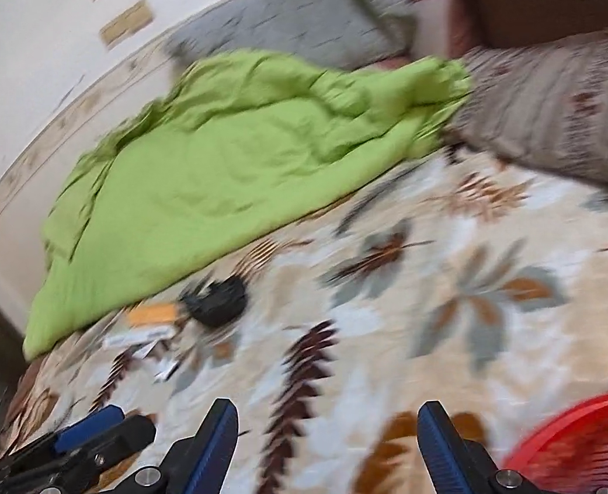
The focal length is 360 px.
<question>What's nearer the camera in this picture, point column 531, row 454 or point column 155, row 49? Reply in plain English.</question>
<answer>Comparing how far point column 531, row 454 and point column 155, row 49 are from the camera, the nearer is point column 531, row 454.</answer>
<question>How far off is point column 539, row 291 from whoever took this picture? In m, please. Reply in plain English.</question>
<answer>The camera is separated from point column 539, row 291 by 0.270 meters.</answer>
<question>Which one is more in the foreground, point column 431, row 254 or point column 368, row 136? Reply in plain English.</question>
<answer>Depth-wise, of point column 431, row 254 and point column 368, row 136, the nearer is point column 431, row 254.</answer>
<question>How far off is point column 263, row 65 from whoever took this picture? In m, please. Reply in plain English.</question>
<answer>Point column 263, row 65 sits 0.794 meters from the camera.</answer>
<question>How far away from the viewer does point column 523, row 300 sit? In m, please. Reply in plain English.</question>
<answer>The distance between the lens and point column 523, row 300 is 0.272 meters.</answer>
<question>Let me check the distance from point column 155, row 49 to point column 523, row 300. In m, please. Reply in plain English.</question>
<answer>The 3D distance between point column 155, row 49 and point column 523, row 300 comes to 1.144 meters.</answer>
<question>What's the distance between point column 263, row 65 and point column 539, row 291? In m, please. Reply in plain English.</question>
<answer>Point column 539, row 291 lies at a distance from point column 263, row 65 of about 0.774 meters.</answer>
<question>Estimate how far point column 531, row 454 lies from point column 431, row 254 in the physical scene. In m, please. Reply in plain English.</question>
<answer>The Euclidean distance from point column 431, row 254 to point column 531, row 454 measures 0.263 meters.</answer>
